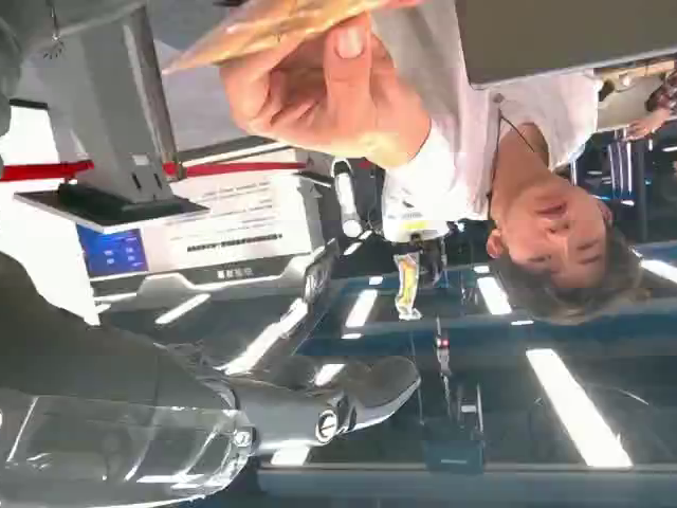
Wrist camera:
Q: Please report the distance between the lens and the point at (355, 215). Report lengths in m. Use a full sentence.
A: From the viewpoint of this photo, the point at (355, 215) is 2.14 meters away.
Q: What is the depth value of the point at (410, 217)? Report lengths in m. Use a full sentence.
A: From where the picture was taken, the point at (410, 217) is about 2.05 meters away.
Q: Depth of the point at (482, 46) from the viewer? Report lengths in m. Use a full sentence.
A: The camera is separated from the point at (482, 46) by 0.24 meters.
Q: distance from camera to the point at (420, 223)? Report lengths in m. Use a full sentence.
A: The photo places the point at (420, 223) at a depth of 2.06 meters.
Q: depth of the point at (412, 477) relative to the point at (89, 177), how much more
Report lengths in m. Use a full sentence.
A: In this image, the point at (412, 477) is behind the point at (89, 177) by roughly 1.06 meters.
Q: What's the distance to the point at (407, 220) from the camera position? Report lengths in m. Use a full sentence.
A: The point at (407, 220) has a depth from the camera of 2.06 meters.
